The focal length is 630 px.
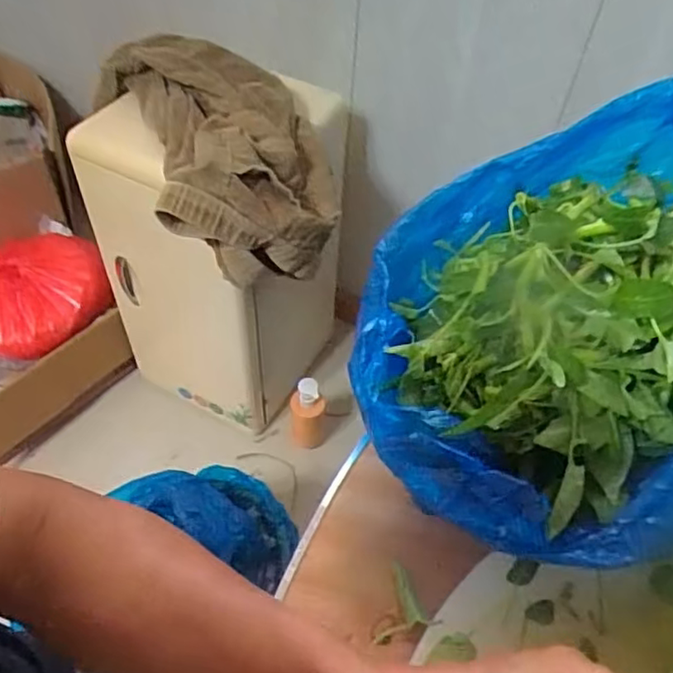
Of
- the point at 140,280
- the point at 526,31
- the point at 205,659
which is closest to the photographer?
the point at 205,659

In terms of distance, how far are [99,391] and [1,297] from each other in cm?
25.2

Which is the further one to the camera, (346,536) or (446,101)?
(446,101)

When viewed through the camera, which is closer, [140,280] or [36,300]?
[140,280]

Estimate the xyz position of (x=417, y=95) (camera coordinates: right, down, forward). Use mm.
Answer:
(148, -439, 1157)

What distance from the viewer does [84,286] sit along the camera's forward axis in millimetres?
1175

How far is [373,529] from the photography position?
0.431 m

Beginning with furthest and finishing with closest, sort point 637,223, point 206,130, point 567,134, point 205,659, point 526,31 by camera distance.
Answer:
point 526,31 > point 206,130 > point 567,134 > point 637,223 > point 205,659

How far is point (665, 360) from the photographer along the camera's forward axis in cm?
32.2

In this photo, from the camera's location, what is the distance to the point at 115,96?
961 mm

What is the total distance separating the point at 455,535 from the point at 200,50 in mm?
763

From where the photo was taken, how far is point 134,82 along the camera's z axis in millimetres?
920

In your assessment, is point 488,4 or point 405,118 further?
point 405,118

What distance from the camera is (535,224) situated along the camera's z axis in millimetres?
363

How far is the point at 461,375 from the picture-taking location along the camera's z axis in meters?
0.408

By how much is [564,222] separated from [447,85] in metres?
0.847

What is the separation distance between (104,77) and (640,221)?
84.8cm

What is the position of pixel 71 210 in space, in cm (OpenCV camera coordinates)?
(-54.2, -25.8, 129.8)

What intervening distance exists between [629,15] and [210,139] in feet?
1.835

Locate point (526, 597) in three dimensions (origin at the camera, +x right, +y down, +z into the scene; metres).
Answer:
(0.113, 0.156, 0.379)

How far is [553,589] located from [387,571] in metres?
0.102

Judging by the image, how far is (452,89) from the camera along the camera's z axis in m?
1.099

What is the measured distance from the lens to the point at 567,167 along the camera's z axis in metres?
0.503
